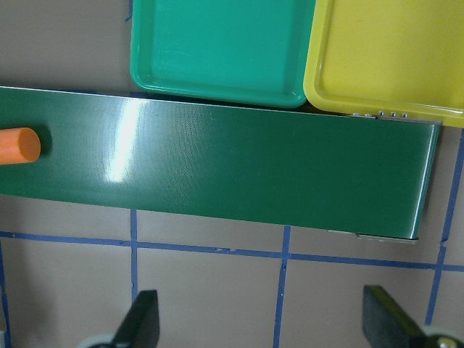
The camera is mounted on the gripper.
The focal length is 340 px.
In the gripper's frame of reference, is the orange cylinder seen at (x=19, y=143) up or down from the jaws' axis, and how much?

up: 67 mm

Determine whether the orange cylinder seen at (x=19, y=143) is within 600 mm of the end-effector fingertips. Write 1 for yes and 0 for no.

1

